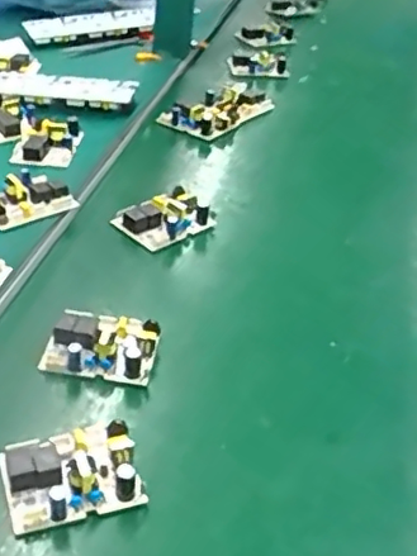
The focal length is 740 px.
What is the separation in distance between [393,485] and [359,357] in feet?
0.401

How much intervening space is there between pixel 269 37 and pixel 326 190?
0.445 m

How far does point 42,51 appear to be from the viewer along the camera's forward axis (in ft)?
3.539

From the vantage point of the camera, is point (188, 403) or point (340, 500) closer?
point (340, 500)

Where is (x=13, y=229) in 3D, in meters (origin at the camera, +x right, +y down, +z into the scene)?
(-0.184, -0.045, 0.689)

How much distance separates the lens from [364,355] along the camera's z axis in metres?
0.586

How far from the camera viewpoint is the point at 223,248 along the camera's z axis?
2.367ft

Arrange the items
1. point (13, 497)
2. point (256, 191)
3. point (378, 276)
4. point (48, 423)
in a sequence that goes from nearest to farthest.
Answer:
point (13, 497) < point (48, 423) < point (378, 276) < point (256, 191)

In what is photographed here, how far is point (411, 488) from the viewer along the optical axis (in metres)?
0.485

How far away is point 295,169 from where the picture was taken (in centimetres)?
87.1

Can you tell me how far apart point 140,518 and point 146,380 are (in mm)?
117

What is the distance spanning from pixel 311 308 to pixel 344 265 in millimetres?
75

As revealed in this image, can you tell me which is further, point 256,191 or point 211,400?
point 256,191

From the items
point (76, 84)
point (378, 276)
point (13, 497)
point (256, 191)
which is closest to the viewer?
point (13, 497)

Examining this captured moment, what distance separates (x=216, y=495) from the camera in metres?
0.461

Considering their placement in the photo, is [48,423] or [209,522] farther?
[48,423]

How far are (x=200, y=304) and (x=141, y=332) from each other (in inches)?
3.60

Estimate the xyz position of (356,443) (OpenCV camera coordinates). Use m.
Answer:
(0.100, 0.112, 0.509)

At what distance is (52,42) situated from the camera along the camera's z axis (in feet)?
3.629

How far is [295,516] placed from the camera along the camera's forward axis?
1.478 feet

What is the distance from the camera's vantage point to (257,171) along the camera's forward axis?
0.861m

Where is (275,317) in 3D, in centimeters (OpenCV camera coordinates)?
(5.6, 3.3, 62.8)

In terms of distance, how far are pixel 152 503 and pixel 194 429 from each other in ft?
0.239
